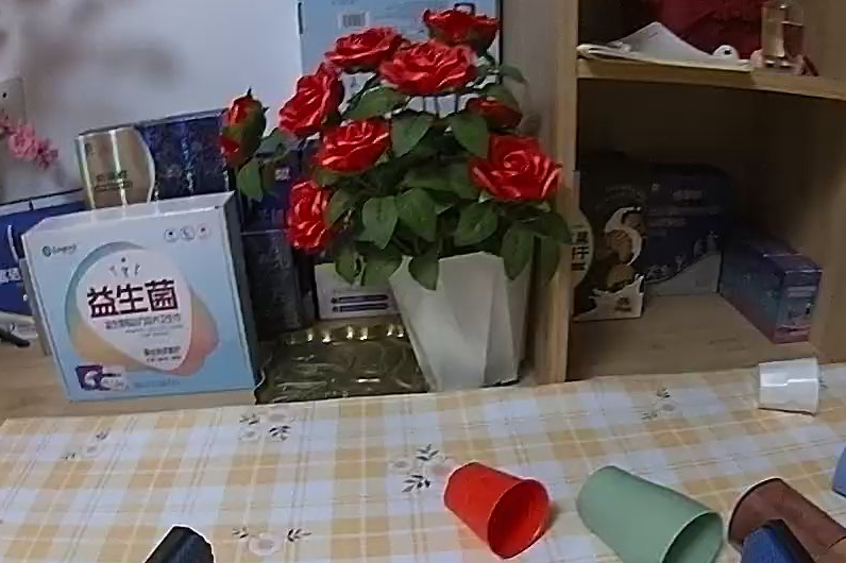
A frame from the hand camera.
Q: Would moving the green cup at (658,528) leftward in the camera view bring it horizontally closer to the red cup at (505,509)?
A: yes
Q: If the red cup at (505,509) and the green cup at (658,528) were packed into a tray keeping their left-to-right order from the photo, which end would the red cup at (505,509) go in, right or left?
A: left
